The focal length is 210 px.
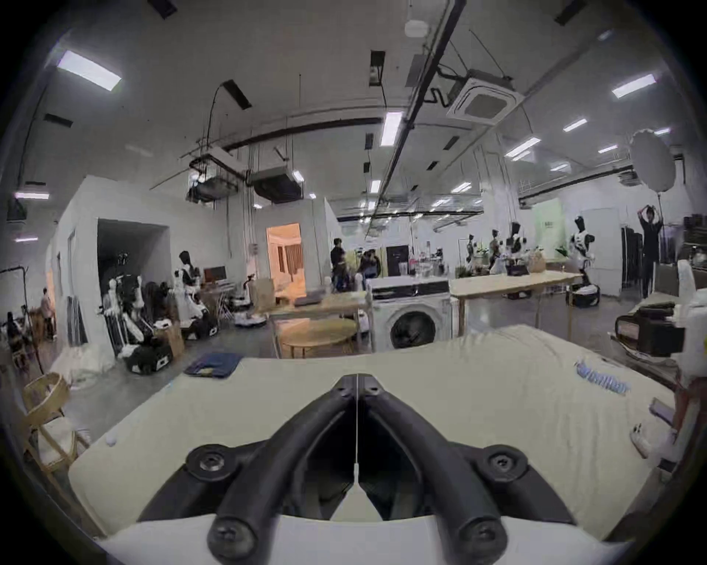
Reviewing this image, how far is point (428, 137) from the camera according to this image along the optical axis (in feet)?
19.27

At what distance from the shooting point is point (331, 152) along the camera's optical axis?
6.71 metres

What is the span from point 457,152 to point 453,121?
2.05 meters

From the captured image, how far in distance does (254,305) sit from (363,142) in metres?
7.00

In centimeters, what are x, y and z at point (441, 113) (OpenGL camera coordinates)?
(257.1, 497.7, -446.7)

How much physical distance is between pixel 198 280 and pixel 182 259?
1.604ft

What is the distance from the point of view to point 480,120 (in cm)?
236.6

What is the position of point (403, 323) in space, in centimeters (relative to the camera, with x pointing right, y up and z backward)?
(36.1, -29.4, -147.4)

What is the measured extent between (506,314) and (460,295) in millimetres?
2280

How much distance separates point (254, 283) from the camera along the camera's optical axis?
1477 millimetres

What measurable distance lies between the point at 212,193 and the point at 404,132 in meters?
5.06

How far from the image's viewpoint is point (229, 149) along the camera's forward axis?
126.20 inches

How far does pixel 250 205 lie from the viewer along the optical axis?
18.725 feet

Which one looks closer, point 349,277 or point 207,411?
point 207,411

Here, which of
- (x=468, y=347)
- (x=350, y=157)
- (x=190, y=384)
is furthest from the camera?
(x=350, y=157)

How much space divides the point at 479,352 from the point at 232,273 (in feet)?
20.32

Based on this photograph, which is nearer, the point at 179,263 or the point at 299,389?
the point at 299,389

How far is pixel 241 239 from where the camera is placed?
5.42 m

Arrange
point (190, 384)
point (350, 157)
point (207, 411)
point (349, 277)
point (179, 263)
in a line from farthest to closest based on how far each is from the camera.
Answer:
point (350, 157) > point (179, 263) > point (349, 277) > point (190, 384) > point (207, 411)

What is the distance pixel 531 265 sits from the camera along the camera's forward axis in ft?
6.23

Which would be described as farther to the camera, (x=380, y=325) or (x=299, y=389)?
(x=380, y=325)

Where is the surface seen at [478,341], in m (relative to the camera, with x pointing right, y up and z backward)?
(0.645, -0.304, -0.938)

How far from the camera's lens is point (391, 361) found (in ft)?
3.05
